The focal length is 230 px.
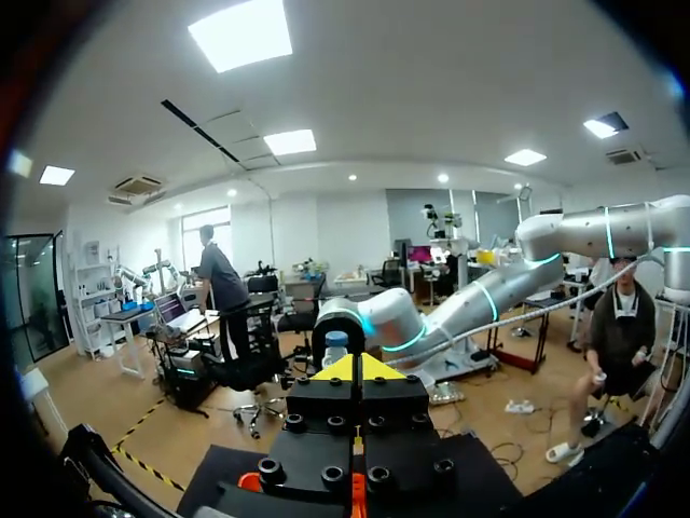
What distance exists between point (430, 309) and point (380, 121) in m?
3.29

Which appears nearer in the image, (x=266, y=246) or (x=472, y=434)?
(x=472, y=434)

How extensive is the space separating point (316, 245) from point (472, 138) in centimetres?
365.0

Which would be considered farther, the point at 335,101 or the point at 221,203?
the point at 221,203

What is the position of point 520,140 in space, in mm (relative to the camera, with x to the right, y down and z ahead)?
(2353, -1855, 2254)

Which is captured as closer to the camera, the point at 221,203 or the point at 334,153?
the point at 334,153

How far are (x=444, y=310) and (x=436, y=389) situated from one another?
1.58 m

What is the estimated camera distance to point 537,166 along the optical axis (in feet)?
10.36

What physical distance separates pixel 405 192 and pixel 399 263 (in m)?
1.74

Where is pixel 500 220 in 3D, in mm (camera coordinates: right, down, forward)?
(3958, -1353, 5266)

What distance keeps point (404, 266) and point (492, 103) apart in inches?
142.71

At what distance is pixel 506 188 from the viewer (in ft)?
15.34

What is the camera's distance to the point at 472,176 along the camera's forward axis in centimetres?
397.7

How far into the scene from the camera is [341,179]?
4.06 m

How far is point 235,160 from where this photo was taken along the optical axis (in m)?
2.65

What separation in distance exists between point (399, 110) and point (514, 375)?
9.485ft

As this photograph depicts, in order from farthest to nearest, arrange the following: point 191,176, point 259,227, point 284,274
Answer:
point 259,227
point 284,274
point 191,176

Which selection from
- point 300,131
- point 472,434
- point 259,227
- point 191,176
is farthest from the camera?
point 259,227

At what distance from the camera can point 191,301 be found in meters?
4.00

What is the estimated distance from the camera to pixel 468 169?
11.820 ft

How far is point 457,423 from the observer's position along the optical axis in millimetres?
1223

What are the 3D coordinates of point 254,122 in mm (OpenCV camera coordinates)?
(-1050, -1536, 1848)

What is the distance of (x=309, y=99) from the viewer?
1.66m
